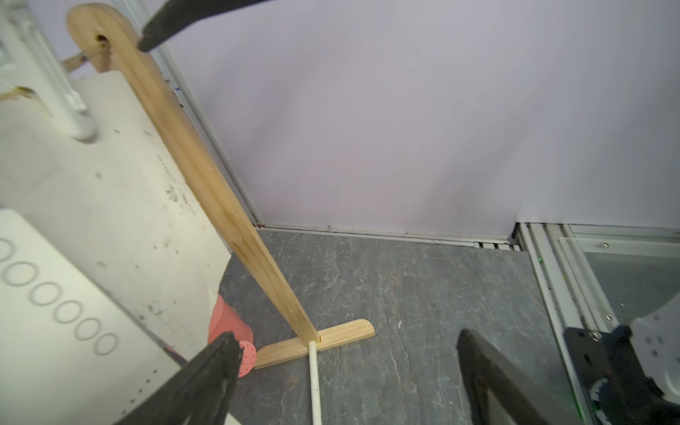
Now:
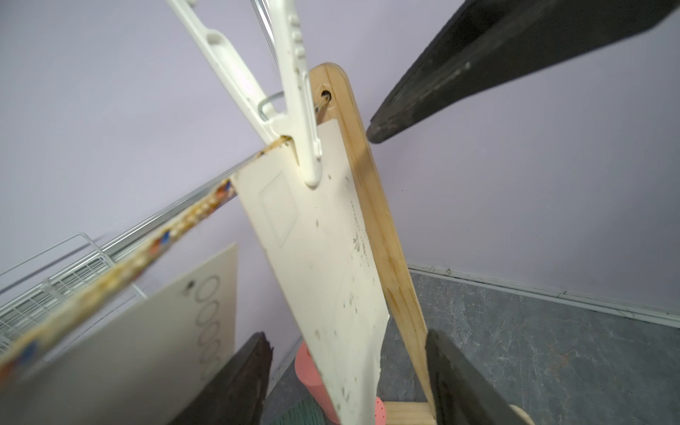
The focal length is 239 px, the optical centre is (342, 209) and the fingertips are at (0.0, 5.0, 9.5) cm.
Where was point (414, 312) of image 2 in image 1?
[262, 258]
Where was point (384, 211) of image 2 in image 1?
[208, 167]
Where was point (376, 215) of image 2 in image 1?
[199, 170]
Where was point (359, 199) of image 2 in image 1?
[172, 153]
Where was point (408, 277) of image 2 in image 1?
[248, 228]
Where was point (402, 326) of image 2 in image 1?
[255, 273]
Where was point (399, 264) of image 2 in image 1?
[235, 216]
